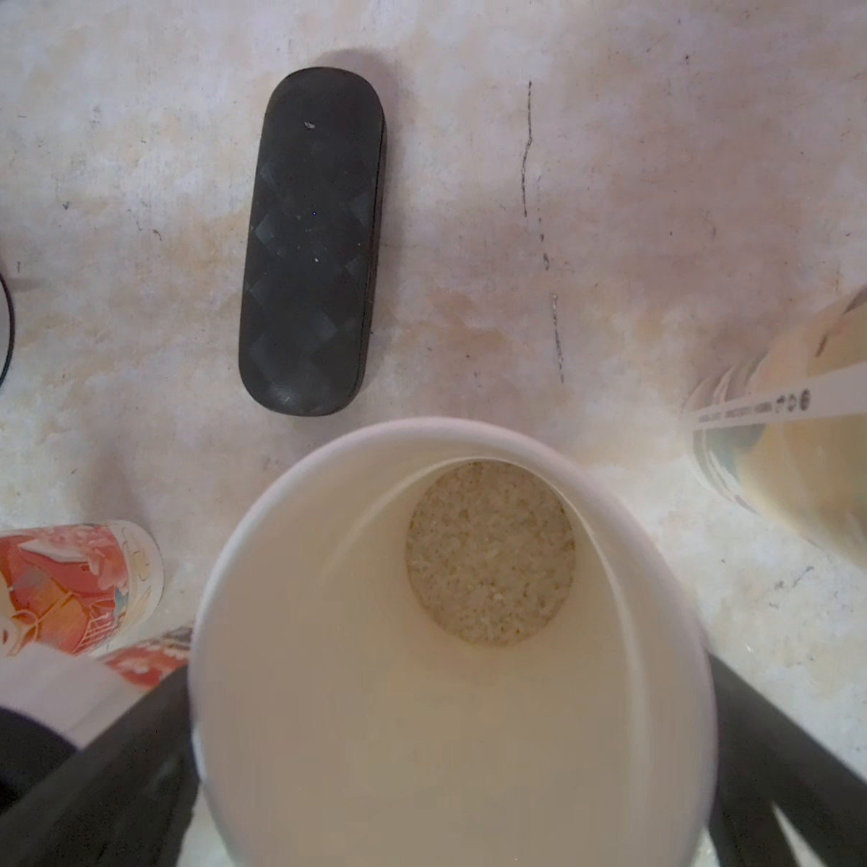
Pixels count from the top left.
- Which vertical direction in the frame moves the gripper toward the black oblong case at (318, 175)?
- up
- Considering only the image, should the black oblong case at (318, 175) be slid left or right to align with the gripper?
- right
